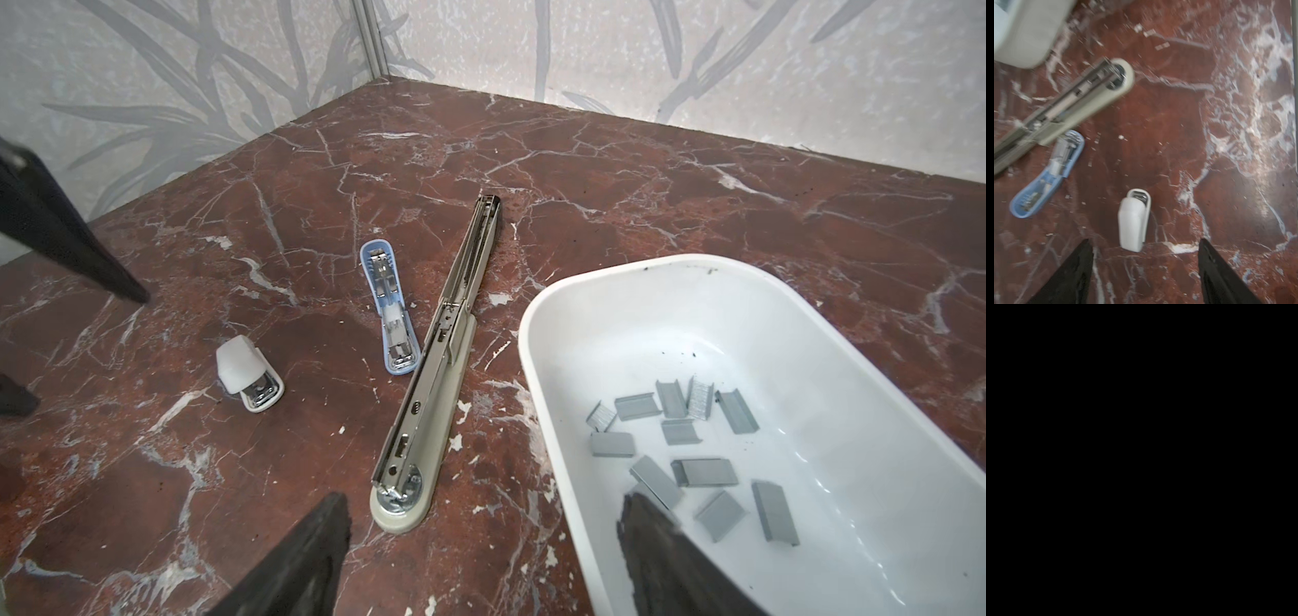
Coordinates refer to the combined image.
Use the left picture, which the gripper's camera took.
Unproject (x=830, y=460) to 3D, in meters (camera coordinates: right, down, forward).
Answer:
(0.190, 0.076, 0.188)

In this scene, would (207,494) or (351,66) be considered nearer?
(207,494)

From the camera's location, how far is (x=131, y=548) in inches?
8.38

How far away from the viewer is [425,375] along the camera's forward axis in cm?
23.7

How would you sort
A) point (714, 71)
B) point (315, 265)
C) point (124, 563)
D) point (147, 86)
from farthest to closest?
point (147, 86), point (714, 71), point (315, 265), point (124, 563)

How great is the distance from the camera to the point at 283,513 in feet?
0.71

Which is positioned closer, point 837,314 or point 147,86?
point 837,314

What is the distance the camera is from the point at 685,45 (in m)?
0.45

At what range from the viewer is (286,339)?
30.4 centimetres

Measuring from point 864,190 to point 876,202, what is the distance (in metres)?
0.02

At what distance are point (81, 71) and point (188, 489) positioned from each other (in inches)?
22.50

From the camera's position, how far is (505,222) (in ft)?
1.24

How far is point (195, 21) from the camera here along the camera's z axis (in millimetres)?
523

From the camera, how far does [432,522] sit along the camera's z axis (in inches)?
8.07

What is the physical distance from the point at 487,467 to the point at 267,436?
15.9 centimetres

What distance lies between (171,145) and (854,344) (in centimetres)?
86.1

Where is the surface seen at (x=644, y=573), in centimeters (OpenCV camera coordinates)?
(3.8, 5.7, 8.1)

